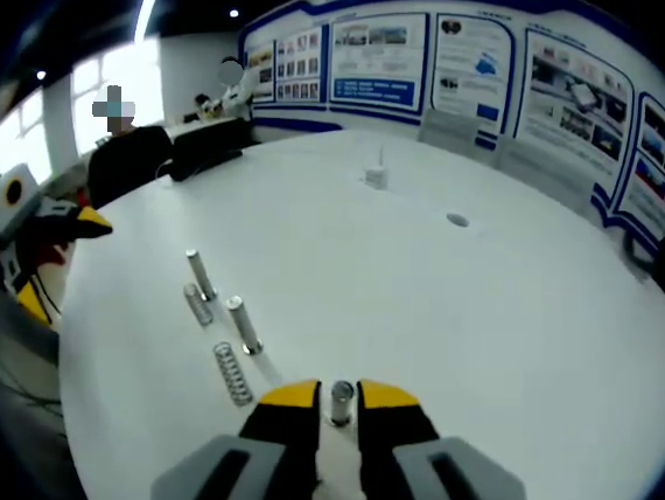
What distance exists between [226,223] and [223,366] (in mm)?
234

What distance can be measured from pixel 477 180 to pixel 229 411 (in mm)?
714

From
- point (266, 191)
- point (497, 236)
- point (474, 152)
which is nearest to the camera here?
point (497, 236)

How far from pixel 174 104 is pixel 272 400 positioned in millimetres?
4799

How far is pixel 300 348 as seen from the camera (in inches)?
7.36

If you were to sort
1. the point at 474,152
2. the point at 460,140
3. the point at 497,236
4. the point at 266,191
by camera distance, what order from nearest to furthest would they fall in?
the point at 497,236
the point at 266,191
the point at 460,140
the point at 474,152

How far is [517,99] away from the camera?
3.874 ft

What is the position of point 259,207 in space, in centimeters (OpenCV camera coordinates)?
(-11.9, -7.0, 38.5)

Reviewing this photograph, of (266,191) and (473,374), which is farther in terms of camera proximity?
(266,191)

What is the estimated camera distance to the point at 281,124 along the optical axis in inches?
132.60

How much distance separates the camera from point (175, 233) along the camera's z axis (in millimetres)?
328

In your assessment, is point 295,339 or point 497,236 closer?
point 295,339

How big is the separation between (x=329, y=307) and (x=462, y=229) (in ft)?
0.842

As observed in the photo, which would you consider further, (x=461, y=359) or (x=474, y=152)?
(x=474, y=152)

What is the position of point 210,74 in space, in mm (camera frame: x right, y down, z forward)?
(-2187, -3175, 3150)

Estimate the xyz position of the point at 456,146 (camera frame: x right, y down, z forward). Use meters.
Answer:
(0.922, -0.793, 1.563)

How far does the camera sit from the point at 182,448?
10.7 centimetres

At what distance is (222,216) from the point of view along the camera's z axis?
36.4cm

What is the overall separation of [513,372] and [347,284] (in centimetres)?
19.0

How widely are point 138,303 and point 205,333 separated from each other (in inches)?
4.42

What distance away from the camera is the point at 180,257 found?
280 millimetres

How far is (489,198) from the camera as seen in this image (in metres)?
0.476

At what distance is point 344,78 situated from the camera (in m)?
2.226
